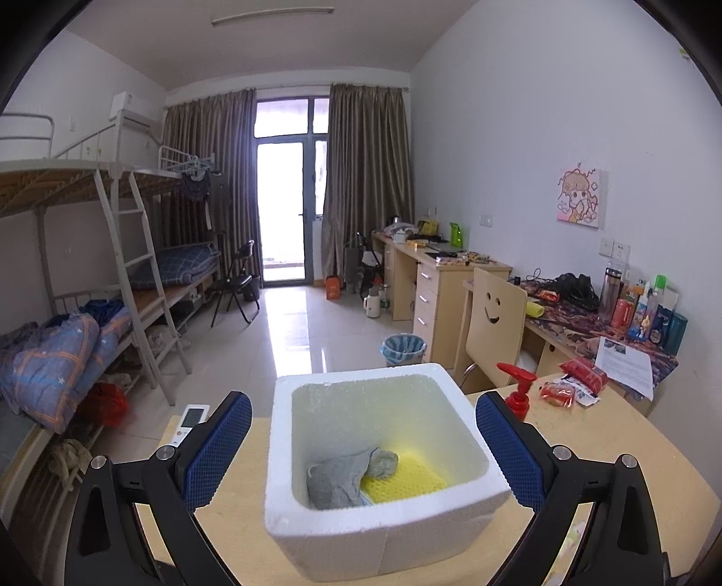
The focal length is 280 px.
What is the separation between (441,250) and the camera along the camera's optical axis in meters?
2.022

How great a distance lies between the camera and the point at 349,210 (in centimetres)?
324.8

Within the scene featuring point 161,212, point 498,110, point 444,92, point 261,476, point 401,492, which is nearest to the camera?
point 401,492

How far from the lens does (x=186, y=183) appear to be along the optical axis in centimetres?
197.8

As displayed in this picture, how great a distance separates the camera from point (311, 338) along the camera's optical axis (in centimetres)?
229.0

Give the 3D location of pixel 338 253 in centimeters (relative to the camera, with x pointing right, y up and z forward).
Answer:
(-29.5, 74.1, 333.8)

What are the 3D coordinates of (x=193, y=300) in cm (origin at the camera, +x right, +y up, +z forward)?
(-177.2, 13.5, 253.0)

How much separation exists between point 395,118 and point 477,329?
313.5cm

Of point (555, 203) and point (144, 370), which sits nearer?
point (555, 203)

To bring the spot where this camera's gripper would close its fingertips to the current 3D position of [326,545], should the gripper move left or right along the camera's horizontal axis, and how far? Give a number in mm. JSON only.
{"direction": "left", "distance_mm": 23}

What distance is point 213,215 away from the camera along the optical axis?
2.696m

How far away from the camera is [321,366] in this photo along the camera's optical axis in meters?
1.911

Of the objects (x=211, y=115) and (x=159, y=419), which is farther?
(x=211, y=115)

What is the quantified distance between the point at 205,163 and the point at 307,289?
6.645 feet

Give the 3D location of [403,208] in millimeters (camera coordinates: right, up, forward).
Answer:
(512, 1331, 3332)

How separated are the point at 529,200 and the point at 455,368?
1.120 m

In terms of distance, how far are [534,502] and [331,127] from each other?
3691 millimetres

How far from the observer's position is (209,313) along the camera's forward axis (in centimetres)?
272.8

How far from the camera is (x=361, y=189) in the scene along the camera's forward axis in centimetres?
320.4

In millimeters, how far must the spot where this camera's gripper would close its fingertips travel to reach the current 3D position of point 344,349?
2026

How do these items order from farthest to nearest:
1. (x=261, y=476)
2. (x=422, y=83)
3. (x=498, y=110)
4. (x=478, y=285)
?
1. (x=422, y=83)
2. (x=498, y=110)
3. (x=478, y=285)
4. (x=261, y=476)

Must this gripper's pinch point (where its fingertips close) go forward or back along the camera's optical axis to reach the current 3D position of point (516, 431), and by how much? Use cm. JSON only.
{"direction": "back", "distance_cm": 5.4}

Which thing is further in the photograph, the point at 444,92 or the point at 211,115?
the point at 211,115

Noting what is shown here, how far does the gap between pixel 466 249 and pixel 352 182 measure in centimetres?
171.9

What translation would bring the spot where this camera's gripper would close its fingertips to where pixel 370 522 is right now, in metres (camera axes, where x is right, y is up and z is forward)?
(0.005, -0.090, 0.001)

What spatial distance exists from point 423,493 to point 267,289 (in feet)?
11.710

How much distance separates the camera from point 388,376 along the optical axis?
280 millimetres
